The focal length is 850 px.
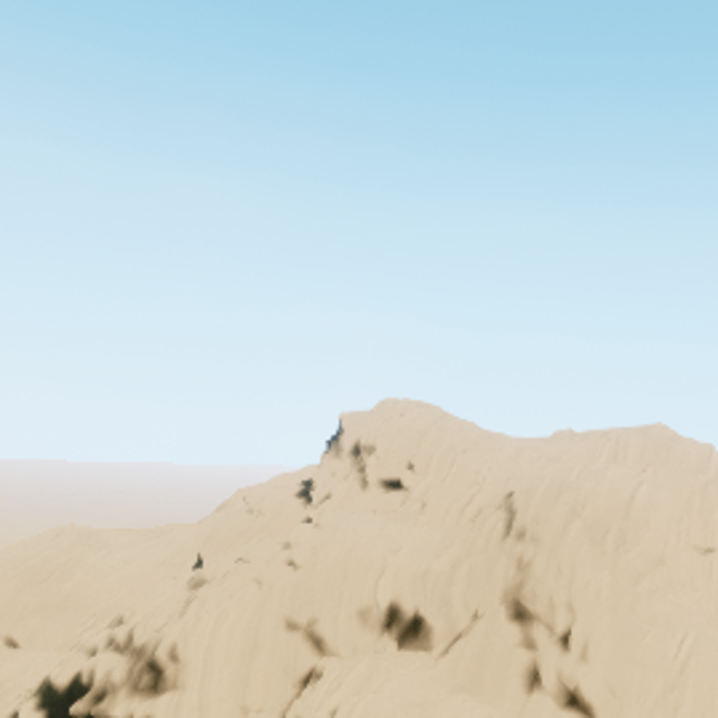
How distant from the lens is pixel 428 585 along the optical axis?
144 feet

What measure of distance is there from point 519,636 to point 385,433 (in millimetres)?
18694

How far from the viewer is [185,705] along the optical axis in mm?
43073

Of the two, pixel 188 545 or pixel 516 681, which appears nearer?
pixel 516 681

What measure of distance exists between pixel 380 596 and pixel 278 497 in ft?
59.0

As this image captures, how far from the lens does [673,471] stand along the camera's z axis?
5480cm

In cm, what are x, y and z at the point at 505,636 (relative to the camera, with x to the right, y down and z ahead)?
(780, 1414, 4356)

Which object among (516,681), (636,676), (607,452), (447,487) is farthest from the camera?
(607,452)

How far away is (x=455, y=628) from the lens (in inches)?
1761

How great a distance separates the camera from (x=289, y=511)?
58979mm

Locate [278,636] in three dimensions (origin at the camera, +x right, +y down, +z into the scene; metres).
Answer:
(-3.45, 13.64, 43.87)

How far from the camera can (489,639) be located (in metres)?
42.9

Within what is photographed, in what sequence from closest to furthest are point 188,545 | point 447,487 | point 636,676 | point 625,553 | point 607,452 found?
1. point 636,676
2. point 625,553
3. point 447,487
4. point 607,452
5. point 188,545

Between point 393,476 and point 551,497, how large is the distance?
12.9m

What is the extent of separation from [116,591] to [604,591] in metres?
37.5

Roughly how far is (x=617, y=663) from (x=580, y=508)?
963 cm

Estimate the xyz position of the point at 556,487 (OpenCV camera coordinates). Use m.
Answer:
(11.22, 7.18, 46.49)

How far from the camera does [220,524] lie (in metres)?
59.6

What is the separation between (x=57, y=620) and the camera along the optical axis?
63.8 m

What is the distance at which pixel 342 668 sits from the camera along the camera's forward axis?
41.5 m

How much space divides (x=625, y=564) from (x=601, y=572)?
2.07m

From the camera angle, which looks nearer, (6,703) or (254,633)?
(254,633)

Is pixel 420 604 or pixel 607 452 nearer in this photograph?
pixel 420 604
